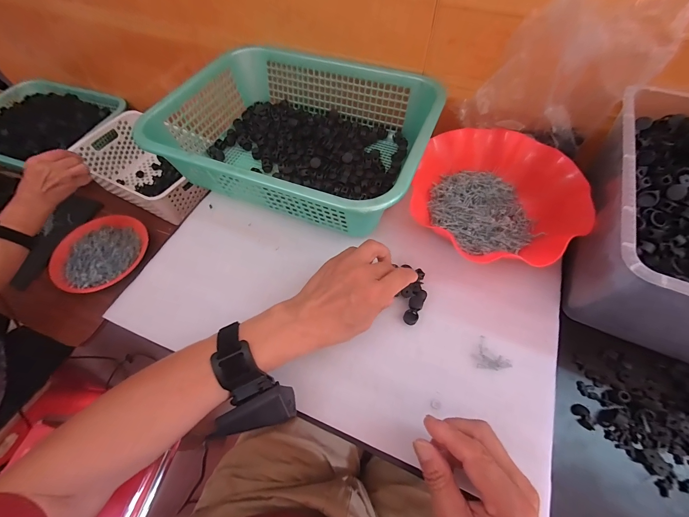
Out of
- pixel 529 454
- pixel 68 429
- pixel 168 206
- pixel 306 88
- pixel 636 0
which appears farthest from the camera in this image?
pixel 168 206

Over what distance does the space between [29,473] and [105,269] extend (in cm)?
49.8

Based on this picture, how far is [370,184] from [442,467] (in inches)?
13.93

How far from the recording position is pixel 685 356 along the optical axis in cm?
32.5

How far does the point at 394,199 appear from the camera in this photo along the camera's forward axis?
0.34 m

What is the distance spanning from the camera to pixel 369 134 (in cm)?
52.5

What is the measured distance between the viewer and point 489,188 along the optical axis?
1.452 ft

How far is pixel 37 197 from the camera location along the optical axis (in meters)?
0.56

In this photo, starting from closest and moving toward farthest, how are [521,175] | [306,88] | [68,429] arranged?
[68,429] < [521,175] < [306,88]

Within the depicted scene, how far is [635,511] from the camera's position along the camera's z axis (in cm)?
27.9

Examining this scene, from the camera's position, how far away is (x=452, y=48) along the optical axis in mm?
430

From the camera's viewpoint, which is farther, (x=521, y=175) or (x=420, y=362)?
(x=521, y=175)

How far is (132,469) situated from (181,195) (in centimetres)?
54.7

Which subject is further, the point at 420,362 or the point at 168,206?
the point at 168,206

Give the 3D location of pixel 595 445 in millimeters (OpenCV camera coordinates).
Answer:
(253, 188, 305)

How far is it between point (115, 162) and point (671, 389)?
1.14m

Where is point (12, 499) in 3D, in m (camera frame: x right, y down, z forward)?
(-0.228, 0.166, 0.207)

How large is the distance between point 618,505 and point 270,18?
793mm

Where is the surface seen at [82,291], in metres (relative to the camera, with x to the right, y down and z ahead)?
(-0.533, 0.066, 0.614)

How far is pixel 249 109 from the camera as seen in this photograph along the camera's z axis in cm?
58.0

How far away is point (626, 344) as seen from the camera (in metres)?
0.35

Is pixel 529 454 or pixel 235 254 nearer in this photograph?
pixel 529 454

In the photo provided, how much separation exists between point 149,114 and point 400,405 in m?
0.51
